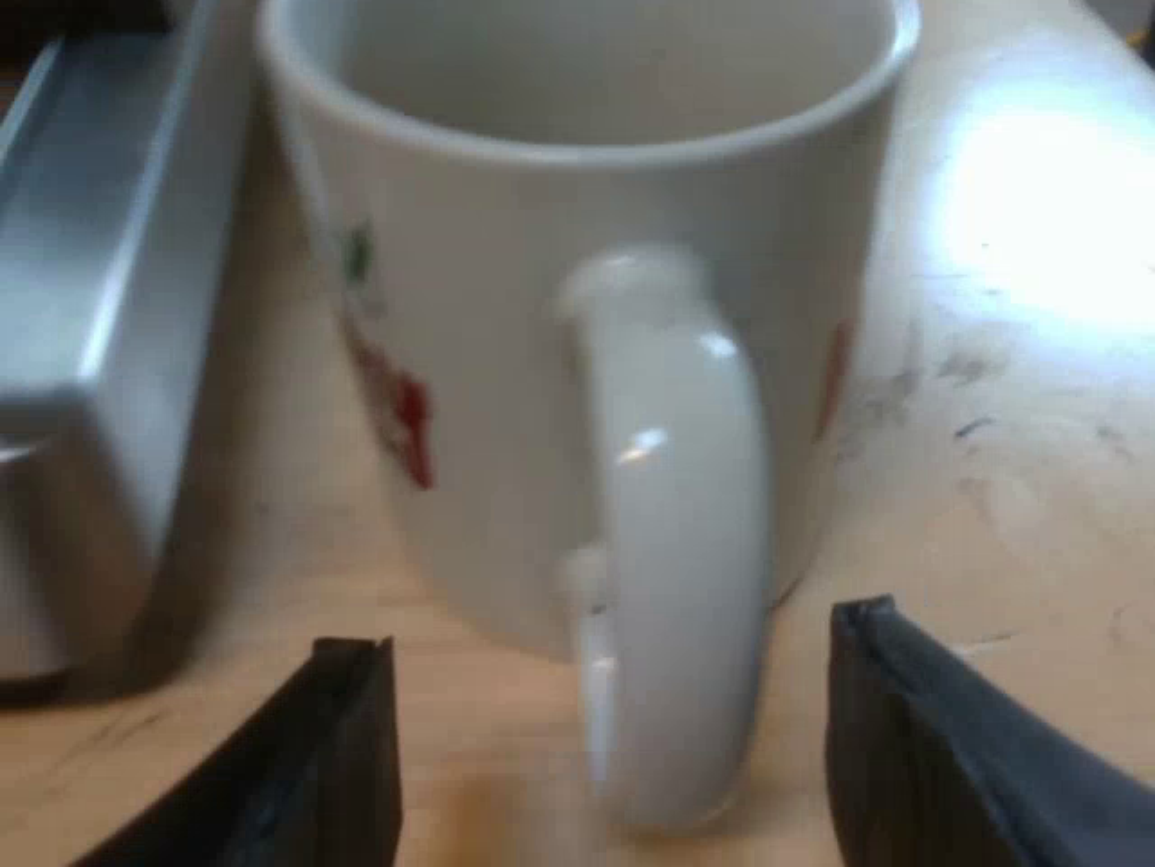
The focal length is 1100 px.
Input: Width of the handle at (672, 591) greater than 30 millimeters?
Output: no
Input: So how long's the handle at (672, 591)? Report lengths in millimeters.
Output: approximately 66 millimeters
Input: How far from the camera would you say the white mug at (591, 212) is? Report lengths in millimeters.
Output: approximately 116 millimeters
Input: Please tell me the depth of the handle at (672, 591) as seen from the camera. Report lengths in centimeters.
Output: approximately 10.7 centimeters
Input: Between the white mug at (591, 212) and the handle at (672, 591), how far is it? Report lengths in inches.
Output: approximately 1.6 inches
